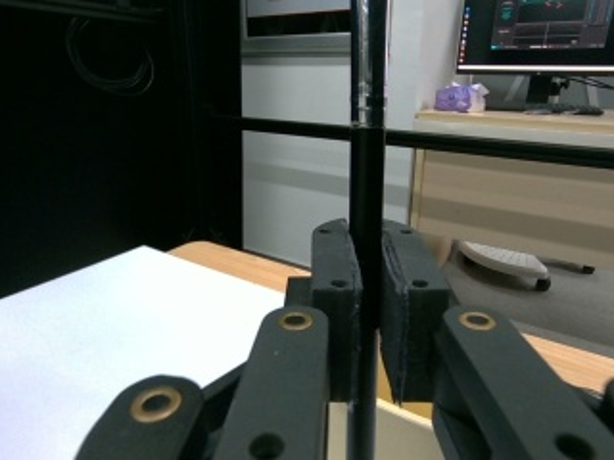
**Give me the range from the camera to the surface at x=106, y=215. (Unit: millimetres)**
1410 millimetres

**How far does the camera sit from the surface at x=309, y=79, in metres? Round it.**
1.48 metres

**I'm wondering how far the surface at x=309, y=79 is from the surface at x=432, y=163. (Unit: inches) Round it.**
21 inches

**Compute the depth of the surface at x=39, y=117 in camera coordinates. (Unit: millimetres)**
1191 millimetres

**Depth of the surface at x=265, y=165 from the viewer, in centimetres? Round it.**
178 centimetres

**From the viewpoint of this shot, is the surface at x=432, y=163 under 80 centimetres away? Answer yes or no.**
no

